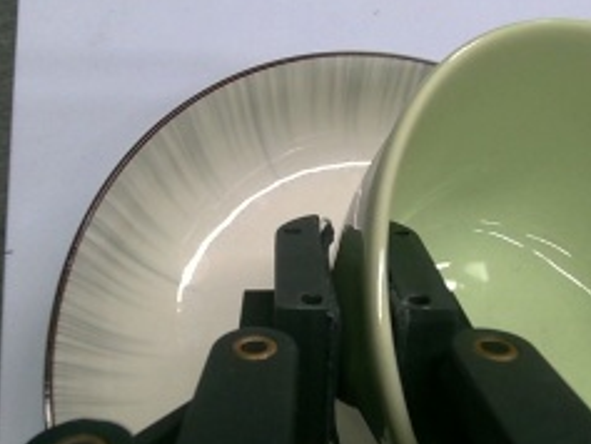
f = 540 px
How far is the point at (357, 305) located from the point at (170, 108)? I need it in cm. Reply in plain English.
Answer:
approx 12.4 centimetres
If I'm looking through this camera, how far away is the point at (442, 208)? I need it in cm. Reply in plain English.
Answer:
16.8 centimetres.
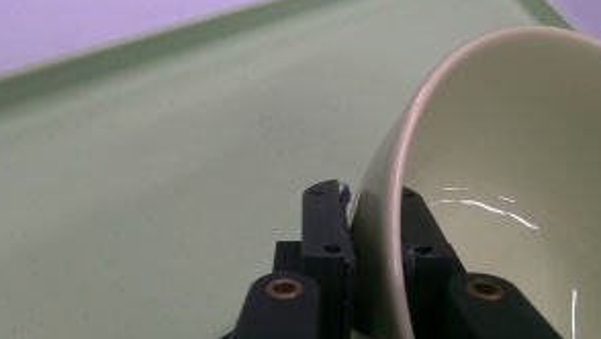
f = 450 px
How far is the point at (548, 150) located from the point at (205, 9)? I need it in cm. Reply in plain English.
Answer:
approx 15.0 centimetres
If I'm looking through this camera, how far away is the point at (205, 9)? I need it in cm. Reply in plain English.
Answer:
19.3 centimetres.
